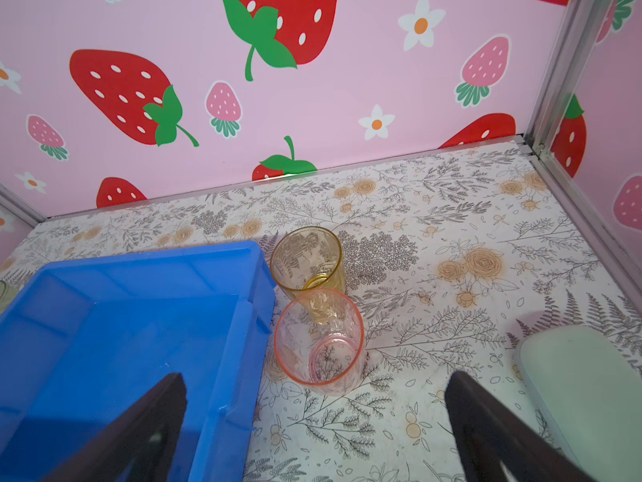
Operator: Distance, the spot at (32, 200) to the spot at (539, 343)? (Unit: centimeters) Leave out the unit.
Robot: 106.9
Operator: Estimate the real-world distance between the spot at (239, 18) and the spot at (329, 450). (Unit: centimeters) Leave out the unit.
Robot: 53.8
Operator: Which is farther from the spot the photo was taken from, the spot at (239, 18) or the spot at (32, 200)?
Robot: spot at (32, 200)
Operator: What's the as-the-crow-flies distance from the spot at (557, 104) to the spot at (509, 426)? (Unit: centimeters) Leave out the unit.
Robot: 55.1
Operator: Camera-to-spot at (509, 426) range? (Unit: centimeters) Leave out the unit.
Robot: 7.0
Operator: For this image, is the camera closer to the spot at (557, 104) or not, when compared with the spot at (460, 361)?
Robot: Nope.
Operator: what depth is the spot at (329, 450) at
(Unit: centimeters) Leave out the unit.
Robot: 26.9
